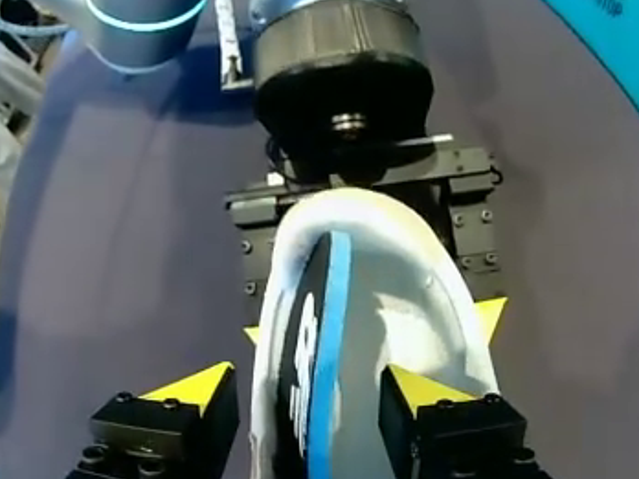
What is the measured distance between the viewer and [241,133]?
29.4 centimetres

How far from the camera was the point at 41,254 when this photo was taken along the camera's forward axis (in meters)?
0.315

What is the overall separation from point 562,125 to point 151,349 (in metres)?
0.328

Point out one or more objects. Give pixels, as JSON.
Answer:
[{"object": "black insole", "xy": [303, 360]}]

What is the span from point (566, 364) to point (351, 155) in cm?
16.3

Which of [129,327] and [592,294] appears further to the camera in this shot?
[129,327]

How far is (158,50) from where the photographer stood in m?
0.260

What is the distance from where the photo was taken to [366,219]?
0.111 metres

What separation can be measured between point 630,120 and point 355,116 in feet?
0.784

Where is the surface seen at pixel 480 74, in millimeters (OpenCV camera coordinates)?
(124, -125, 258)

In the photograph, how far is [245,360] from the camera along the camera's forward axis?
0.735 feet

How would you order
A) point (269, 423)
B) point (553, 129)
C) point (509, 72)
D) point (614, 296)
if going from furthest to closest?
1. point (509, 72)
2. point (553, 129)
3. point (614, 296)
4. point (269, 423)

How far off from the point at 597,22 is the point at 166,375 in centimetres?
41.8

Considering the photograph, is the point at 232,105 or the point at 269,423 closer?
the point at 269,423

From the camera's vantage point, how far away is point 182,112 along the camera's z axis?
1.069ft

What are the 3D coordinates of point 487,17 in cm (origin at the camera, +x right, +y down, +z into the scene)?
(15.1, -19.5, 27.9)

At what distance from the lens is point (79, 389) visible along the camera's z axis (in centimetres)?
24.6

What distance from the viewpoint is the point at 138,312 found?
257 millimetres
